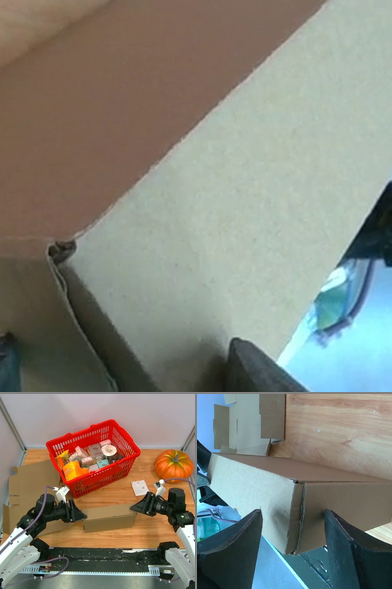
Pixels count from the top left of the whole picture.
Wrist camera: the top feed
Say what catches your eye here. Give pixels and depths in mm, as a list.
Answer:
- box (125, 200): 131 mm

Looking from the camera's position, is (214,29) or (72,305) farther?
(214,29)

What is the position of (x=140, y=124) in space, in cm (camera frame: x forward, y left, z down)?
(17.0, 1.4, -1.7)

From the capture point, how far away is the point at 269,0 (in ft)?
0.765

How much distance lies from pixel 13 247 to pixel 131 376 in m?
0.034

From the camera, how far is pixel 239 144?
0.539ft

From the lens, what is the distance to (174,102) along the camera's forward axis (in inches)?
6.93

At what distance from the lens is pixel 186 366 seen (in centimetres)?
13.6

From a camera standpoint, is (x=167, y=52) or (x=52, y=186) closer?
(x=52, y=186)

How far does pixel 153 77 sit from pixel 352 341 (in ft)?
1.656

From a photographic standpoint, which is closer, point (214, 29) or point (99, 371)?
point (99, 371)

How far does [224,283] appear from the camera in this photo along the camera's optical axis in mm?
150

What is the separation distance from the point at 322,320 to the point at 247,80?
454 mm

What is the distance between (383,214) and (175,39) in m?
0.321

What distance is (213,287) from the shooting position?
14.6cm

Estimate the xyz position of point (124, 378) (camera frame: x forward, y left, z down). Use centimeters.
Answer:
(13.0, 1.4, 3.6)

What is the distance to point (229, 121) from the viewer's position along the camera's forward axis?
16.3cm

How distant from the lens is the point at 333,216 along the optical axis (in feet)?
0.625
